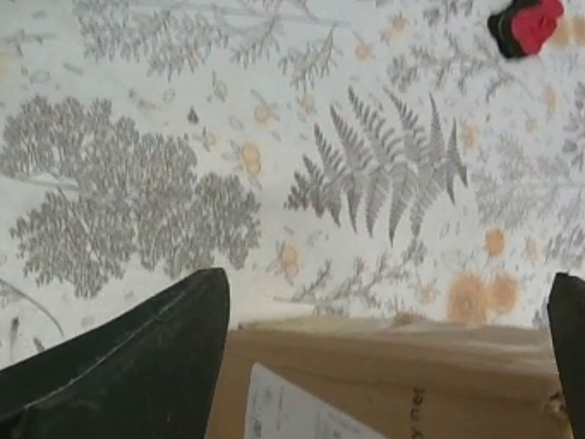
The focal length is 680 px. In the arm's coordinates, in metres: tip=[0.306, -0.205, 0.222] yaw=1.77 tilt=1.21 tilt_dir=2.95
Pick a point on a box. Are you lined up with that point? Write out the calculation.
Box: pixel (470, 398)
Going straight down, the gripper lands at: (61, 300)
Error right in the image ≈ 0.058 m
Error up in the image ≈ -0.030 m
Image right, in the arm's axes = (cos(yaw), sin(yaw)) = (cos(1.77), sin(1.77)) = (-0.198, 0.980)
Image up, in the arm's axes = (-sin(yaw), cos(yaw)) = (-0.980, -0.198)
Move = error right × image right + error up × image up = 0.058 × (-0.198, 0.980) + (-0.030) × (-0.980, -0.198) = (0.018, 0.063) m
Goal = tip + move = (0.306, -0.205) + (0.018, 0.063) = (0.324, -0.142) m
Length of the move = √(0.018² + 0.063²) = 0.066 m
Lined up (within 0.02 m)? 0.066 ≥ 0.02, so no
